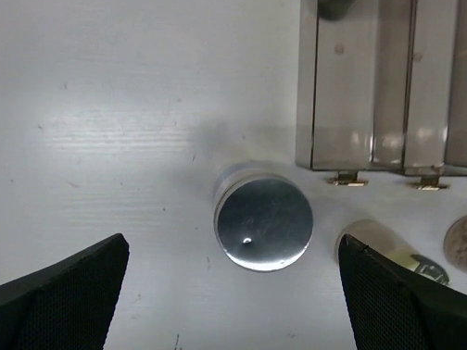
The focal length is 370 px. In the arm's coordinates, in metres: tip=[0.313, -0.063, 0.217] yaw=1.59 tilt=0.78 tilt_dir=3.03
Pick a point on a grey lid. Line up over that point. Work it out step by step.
Grey lid: pixel (265, 221)
Where the gripper would land: (222, 216)
Offset right in the image ≈ 0.025 m
Offset up in the image ≈ -0.003 m
Image right, in the arm's axes = (cos(yaw), sin(yaw)) = (cos(1.59), sin(1.59)) = (-0.019, 1.000)
Image up, in the arm's axes = (-sin(yaw), cos(yaw)) = (-1.000, -0.019)
Move = offset right · image right + offset up · image up = 0.025 · (-0.019, 1.000) + (-0.003) · (-1.000, -0.019) = (0.003, 0.025) m
New position = tip + move = (0.313, -0.063) + (0.003, 0.025) = (0.316, -0.038) m
Distance to move = √(0.003² + 0.025²) = 0.025 m
Already lined up (within 0.02 m)? 0.025 ≥ 0.02, so no
